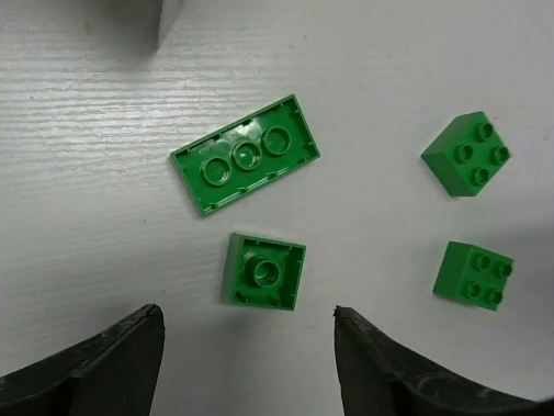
**Question:** Which edge should a side-to-side scan start from, left or right, if the small green block located at (x=466, y=154) is meant to come after the square green brick located at (x=264, y=268)?
**Answer:** Left.

**Question:** Of two statements, 'the small green block located at (x=466, y=154) is left of the centre' and 'the small green block located at (x=466, y=154) is right of the centre', which is false, the second or the first?
**Answer:** The first.

**Question:** If a waterline drawn on the image rose steadily from its bottom edge, which of the square green brick located at (x=264, y=268) or the small green block located at (x=466, y=154) would it reach last?
**Answer:** The small green block.

